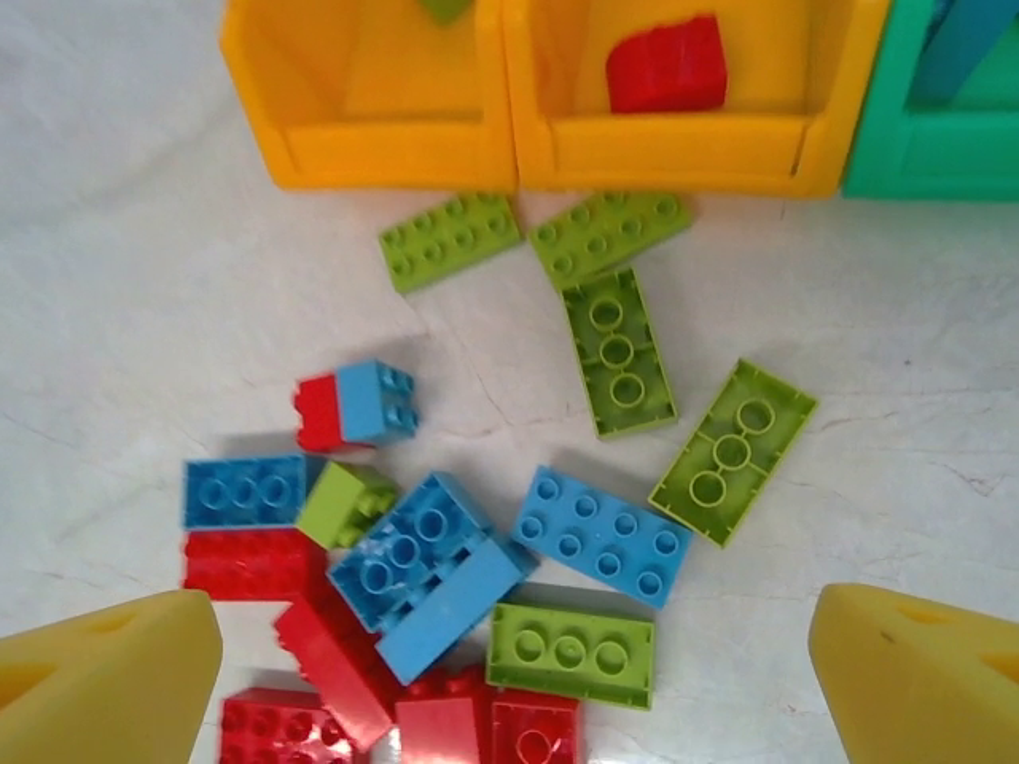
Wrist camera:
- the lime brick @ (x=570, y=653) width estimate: 3.1 centimeters
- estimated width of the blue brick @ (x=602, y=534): 3.2 centimeters
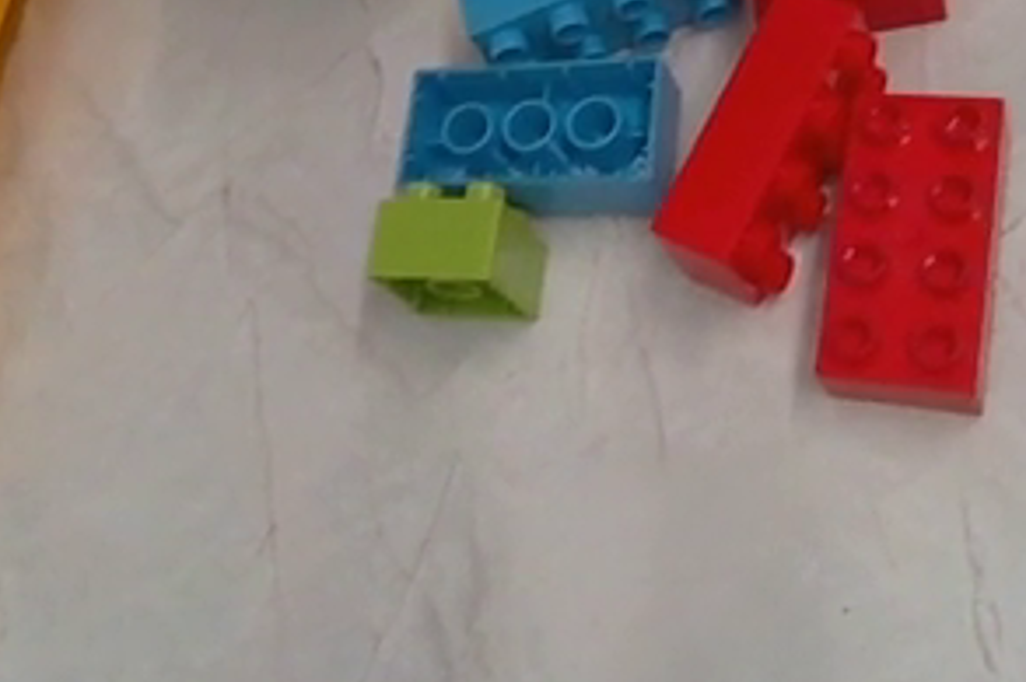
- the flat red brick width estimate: 3.3 centimeters
